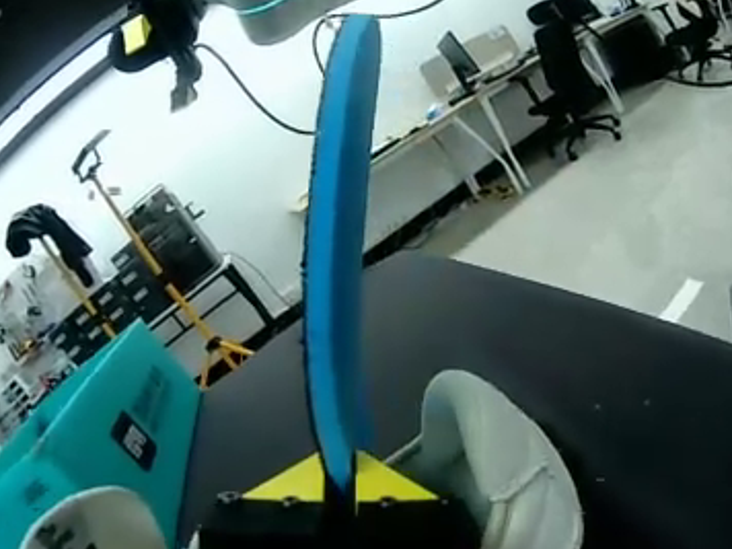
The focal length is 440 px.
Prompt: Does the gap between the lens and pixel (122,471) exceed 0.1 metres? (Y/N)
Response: Y

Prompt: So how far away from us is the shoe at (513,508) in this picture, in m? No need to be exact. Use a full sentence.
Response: Looking through the camera, the shoe at (513,508) is about 0.1 metres away.

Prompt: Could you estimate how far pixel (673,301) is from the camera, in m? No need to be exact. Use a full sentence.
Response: Measured from the camera, pixel (673,301) is 1.2 metres away.

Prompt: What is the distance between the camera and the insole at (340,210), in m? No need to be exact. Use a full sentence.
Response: The photo places the insole at (340,210) at a depth of 0.1 metres.

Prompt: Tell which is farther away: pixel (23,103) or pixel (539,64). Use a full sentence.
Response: Measured from the camera, the farther of pixel (23,103) and pixel (539,64) is pixel (539,64).

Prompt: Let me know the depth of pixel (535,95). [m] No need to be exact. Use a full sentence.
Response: Looking through the camera, pixel (535,95) is about 2.9 metres away.

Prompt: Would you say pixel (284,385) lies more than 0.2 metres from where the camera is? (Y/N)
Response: Y

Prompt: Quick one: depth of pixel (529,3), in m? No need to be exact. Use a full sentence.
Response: Pixel (529,3) has a depth from the camera of 3.3 metres.

